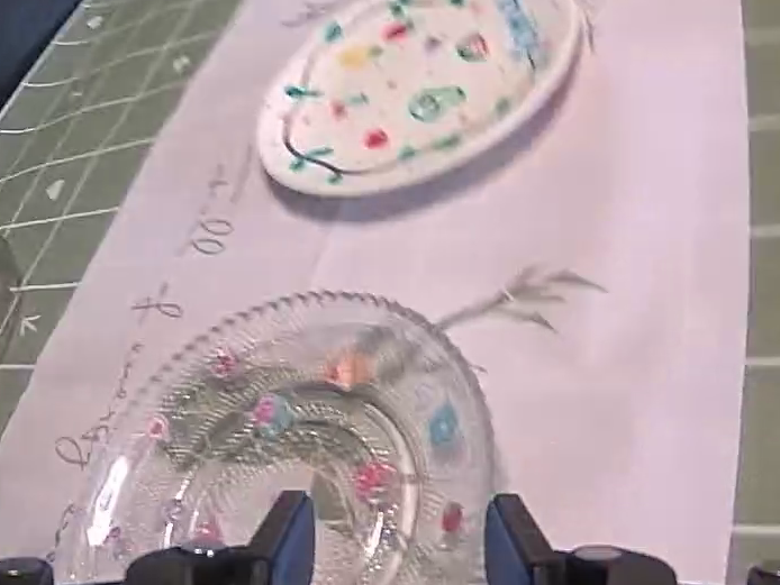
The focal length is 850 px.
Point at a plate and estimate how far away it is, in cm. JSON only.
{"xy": [436, 65], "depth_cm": 35.0}
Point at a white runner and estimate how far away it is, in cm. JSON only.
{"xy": [617, 410], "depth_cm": 22.6}
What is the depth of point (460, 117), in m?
0.320
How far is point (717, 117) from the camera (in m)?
0.272
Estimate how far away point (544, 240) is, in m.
0.274
